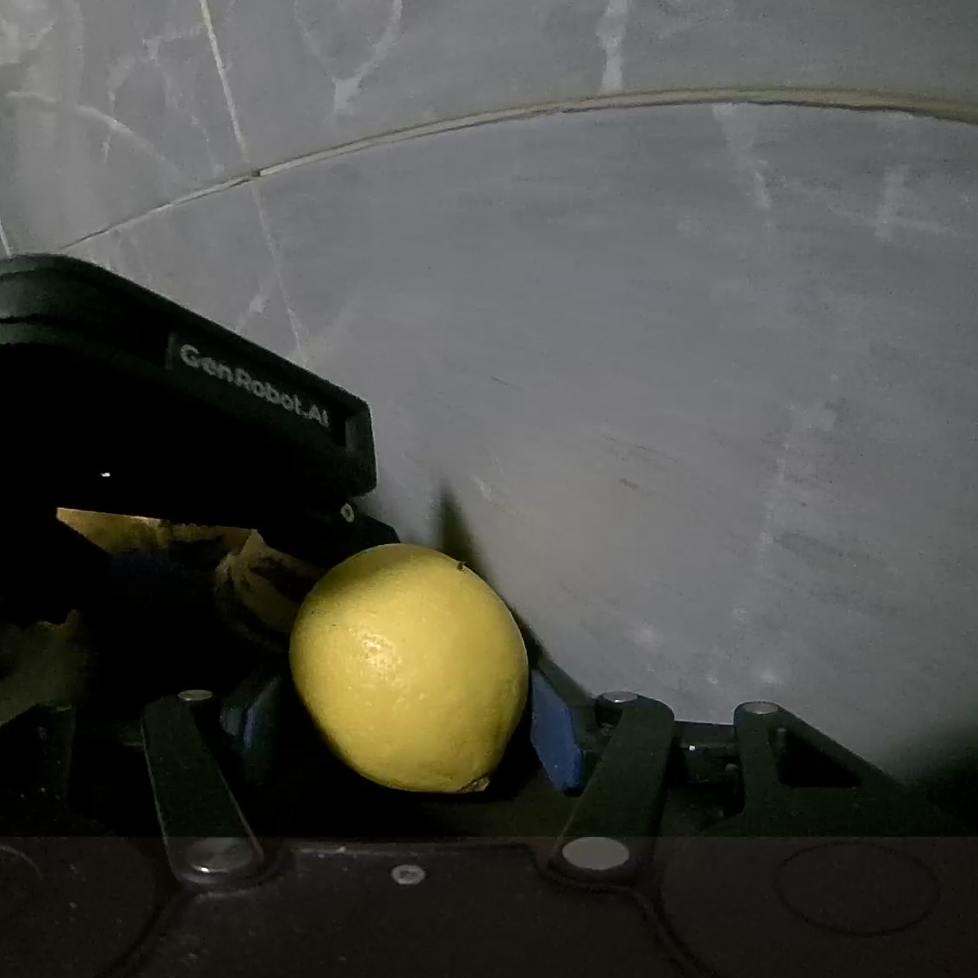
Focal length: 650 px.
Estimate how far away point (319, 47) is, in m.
0.109
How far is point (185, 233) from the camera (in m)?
0.201
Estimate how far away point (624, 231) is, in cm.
8.6
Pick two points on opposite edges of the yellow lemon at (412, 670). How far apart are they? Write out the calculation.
True size ≈ 5.0 cm
Edges: (297, 614), (519, 722)
Apparent size = √((519 - 297)² + (722 - 614)²) = 247 px
